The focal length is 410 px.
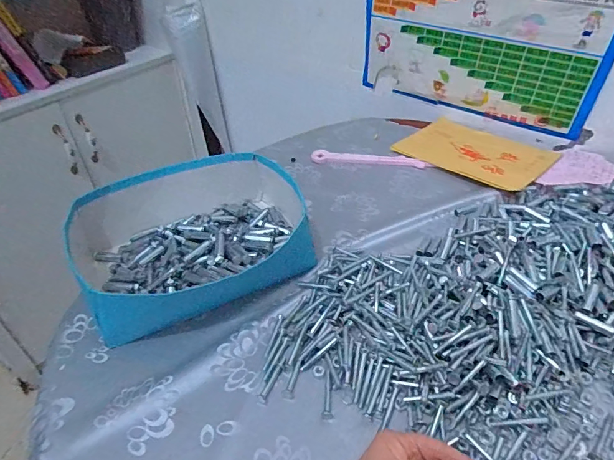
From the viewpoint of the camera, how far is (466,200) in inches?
27.31

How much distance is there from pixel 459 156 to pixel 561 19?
27.1 cm

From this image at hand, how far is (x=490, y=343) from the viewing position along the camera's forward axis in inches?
17.39

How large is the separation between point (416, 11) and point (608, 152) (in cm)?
45.1

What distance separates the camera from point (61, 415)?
0.430 m

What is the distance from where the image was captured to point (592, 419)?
1.337 ft

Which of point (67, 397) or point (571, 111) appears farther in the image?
point (571, 111)

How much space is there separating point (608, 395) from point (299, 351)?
1.067 ft

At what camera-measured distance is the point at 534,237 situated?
0.551m

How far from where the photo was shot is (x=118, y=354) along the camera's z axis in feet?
1.593

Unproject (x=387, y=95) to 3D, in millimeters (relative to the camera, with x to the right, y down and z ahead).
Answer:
(189, -319, 971)

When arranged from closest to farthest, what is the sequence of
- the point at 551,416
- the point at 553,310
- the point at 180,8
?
the point at 551,416, the point at 553,310, the point at 180,8

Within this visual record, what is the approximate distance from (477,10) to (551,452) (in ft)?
2.345

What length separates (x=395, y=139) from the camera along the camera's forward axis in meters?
0.857

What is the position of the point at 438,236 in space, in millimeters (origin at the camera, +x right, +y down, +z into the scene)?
(196, 10, 618)

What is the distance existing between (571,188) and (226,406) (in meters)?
0.624

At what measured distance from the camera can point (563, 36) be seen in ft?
2.288

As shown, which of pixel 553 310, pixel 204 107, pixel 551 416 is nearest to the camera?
pixel 551 416

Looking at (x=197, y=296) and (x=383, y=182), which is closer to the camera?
(x=197, y=296)

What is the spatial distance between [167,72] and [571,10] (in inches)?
41.00

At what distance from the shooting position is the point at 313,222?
26.12 inches

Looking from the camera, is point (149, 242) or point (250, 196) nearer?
point (149, 242)

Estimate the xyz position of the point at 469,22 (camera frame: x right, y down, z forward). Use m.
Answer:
(0.306, -0.389, 0.769)
